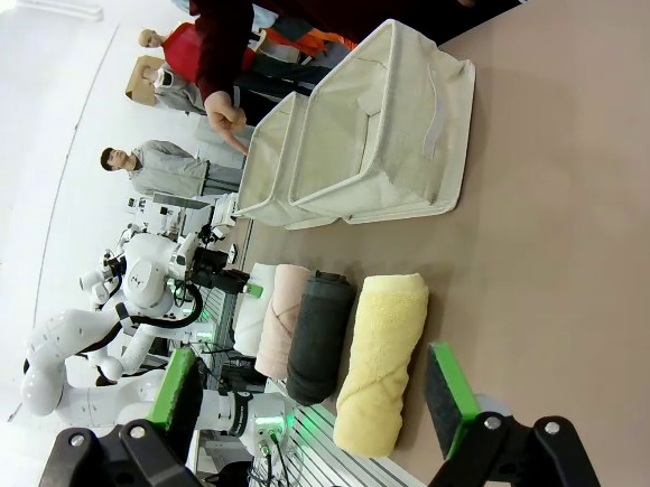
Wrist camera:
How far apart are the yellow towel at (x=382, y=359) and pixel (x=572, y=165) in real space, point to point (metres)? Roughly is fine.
~0.29 m
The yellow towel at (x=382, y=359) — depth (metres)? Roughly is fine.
I'd say 0.44 m.
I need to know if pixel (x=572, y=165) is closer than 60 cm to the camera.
Yes.
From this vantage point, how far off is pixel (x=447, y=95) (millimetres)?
That's 484 mm.
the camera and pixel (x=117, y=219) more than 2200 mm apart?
Yes.
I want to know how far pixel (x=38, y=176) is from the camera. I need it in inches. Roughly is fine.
Close to 140 in.
